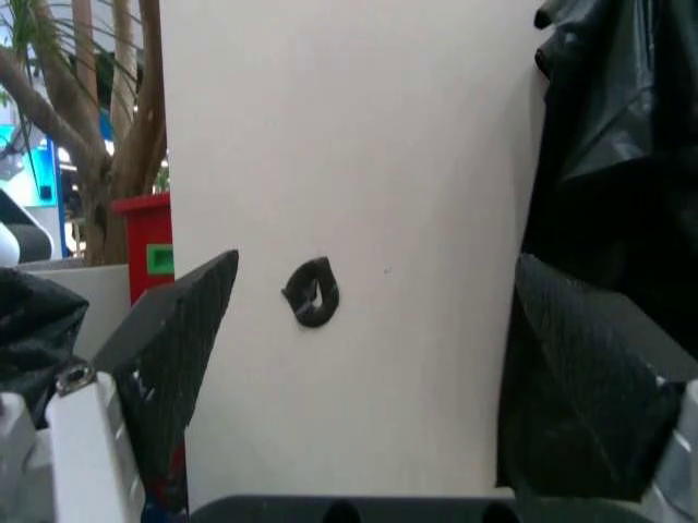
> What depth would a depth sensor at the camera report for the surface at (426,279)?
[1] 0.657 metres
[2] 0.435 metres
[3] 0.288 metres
[2]
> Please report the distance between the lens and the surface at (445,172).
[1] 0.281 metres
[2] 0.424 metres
[2]
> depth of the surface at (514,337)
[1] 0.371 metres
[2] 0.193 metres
[1]
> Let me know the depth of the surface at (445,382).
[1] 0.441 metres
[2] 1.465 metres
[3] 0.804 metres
[1]
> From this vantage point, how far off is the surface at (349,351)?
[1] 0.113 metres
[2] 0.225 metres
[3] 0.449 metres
[3]
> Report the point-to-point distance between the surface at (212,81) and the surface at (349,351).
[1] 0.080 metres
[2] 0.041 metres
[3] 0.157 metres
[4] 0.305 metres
[4]
